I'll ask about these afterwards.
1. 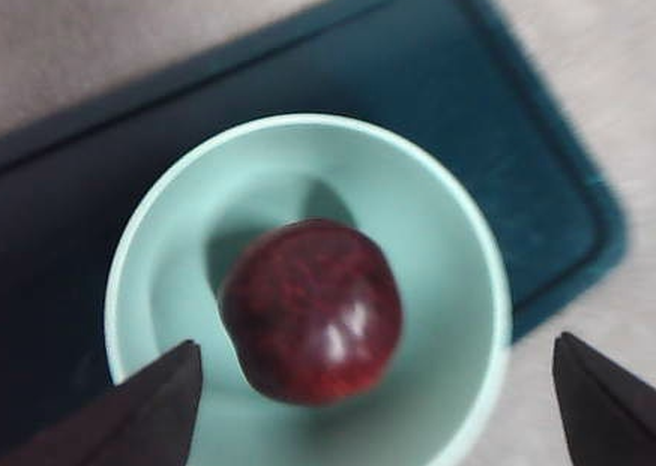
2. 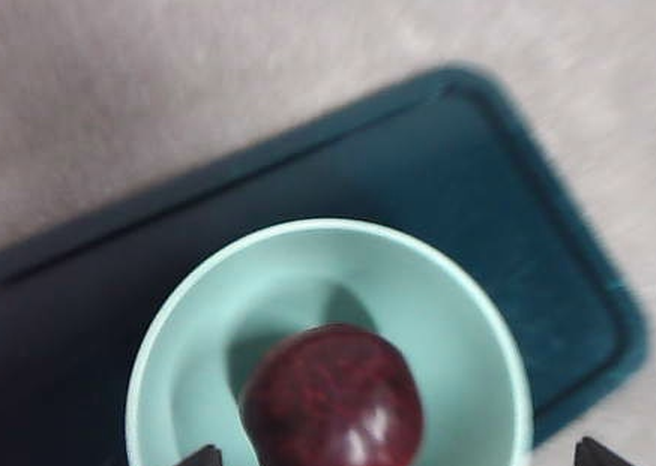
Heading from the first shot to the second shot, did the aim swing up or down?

up

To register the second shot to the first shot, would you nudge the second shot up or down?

up

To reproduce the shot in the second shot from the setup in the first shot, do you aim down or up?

up

